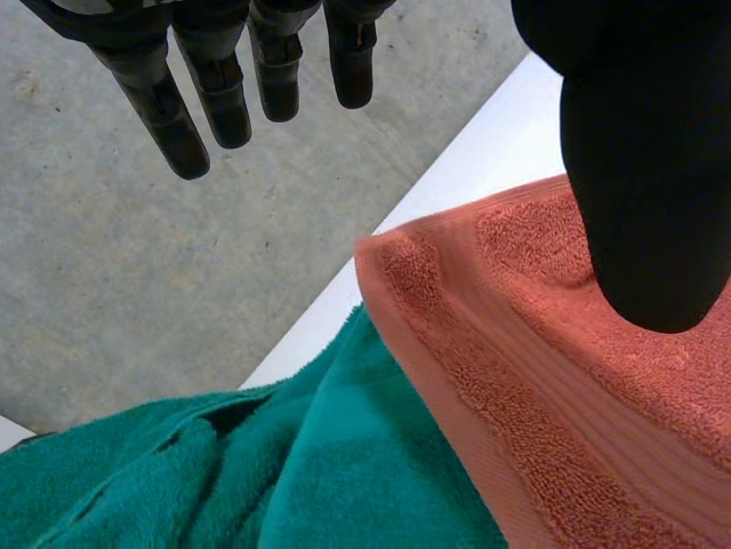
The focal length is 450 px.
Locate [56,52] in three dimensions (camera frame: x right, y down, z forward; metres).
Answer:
(-0.339, -0.248, 0.486)

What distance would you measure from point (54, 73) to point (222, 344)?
1.201ft

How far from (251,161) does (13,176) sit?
26.1 cm

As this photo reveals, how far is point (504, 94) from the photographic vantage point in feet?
2.025

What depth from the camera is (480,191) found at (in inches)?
17.81

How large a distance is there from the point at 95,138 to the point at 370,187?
0.340 meters

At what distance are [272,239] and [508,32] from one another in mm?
454

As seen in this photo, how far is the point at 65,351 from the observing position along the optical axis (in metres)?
0.544

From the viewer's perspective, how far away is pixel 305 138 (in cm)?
58.6

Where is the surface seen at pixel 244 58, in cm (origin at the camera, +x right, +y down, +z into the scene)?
(-14.9, -26.8, 54.4)

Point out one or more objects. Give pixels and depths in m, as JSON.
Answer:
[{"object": "mottled grey concrete floor", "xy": [138, 287], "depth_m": 0.556}]

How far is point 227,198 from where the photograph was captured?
570mm

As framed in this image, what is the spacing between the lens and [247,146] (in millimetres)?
566

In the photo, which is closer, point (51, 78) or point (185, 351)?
point (51, 78)

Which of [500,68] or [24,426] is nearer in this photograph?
[24,426]

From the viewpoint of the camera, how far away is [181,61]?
52.5 centimetres

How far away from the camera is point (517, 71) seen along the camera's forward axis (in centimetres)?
63.7
